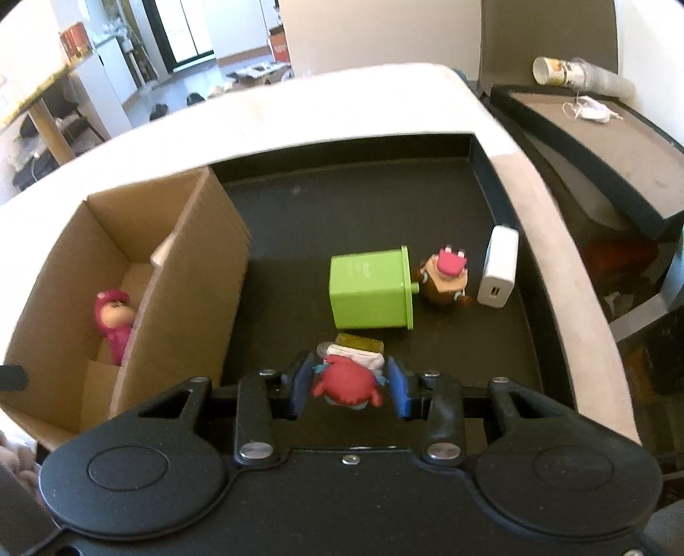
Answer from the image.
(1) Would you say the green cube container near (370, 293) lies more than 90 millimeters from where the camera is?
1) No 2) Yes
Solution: 2)
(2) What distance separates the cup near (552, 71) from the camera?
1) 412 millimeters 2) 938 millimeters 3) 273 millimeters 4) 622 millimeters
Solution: 1)
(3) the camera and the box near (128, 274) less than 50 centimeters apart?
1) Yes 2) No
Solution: 1)
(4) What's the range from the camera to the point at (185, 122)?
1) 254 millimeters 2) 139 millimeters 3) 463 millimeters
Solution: 3)
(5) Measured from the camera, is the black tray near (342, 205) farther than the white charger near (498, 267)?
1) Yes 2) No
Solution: 1)
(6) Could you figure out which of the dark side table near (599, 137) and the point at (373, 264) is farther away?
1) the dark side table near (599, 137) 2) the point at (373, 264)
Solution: 1)
